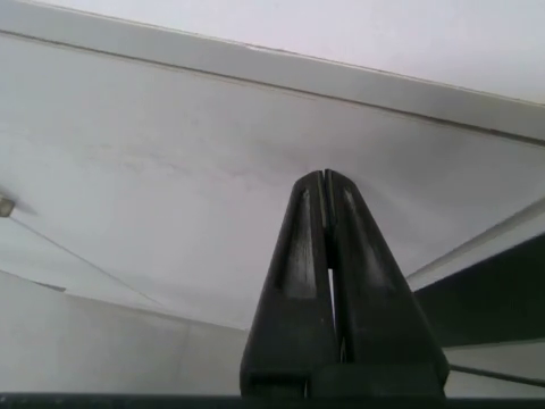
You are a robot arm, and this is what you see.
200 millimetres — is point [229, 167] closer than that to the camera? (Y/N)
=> Y
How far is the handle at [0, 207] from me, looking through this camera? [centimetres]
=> Around 24.6 centimetres
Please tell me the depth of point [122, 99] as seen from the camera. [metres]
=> Around 0.131 metres
